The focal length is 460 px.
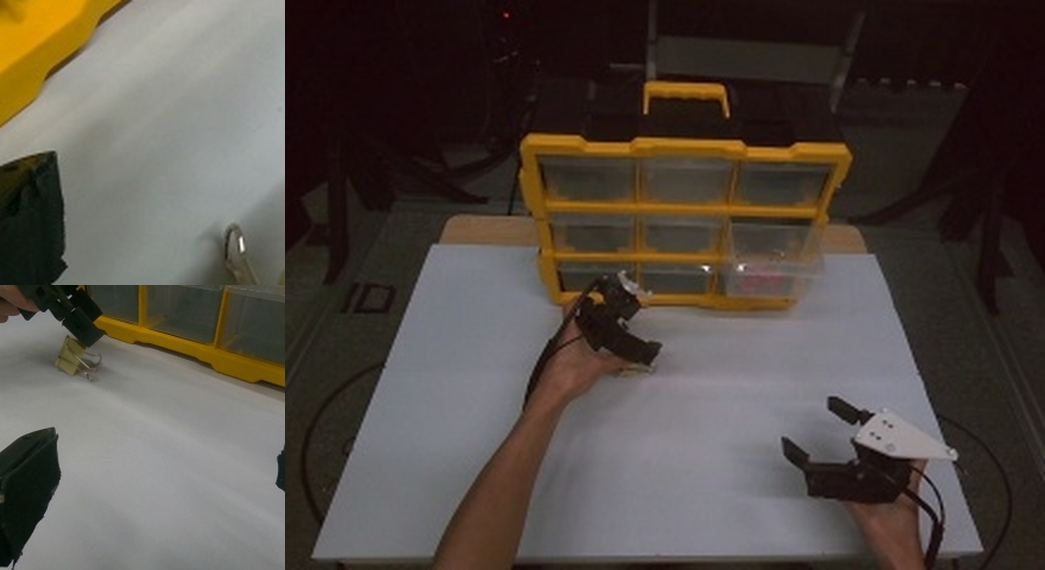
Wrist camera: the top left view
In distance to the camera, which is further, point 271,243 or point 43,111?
point 43,111

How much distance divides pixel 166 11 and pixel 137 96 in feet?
0.116

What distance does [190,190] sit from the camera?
0.480 ft

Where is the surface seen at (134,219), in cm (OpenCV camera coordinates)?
(-0.2, 2.4, 14.5)

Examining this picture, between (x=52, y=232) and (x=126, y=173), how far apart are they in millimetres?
59

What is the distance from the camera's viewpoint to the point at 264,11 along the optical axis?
6.55 inches

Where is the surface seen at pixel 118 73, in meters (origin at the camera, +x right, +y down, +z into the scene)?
(-0.008, -0.024, 0.164)

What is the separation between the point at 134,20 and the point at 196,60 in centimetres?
2.8

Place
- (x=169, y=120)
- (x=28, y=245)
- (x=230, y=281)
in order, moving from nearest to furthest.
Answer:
(x=28, y=245) < (x=230, y=281) < (x=169, y=120)

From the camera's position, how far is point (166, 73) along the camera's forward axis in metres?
0.162

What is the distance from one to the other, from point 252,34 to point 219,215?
67 millimetres

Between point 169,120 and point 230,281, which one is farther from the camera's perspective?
point 169,120

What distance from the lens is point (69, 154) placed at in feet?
0.509

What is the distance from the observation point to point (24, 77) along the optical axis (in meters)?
0.150

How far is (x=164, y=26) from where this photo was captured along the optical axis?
0.552ft

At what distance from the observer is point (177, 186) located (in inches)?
5.80

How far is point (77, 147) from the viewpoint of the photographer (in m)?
0.156

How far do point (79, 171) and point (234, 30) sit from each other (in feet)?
0.241

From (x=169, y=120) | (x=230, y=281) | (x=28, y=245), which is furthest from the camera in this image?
(x=169, y=120)

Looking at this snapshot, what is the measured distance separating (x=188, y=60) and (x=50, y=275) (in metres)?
0.096

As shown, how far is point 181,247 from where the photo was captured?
0.140 meters

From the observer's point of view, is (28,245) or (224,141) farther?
(224,141)

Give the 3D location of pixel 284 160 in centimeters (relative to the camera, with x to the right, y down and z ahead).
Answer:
(4.6, 0.6, 14.6)
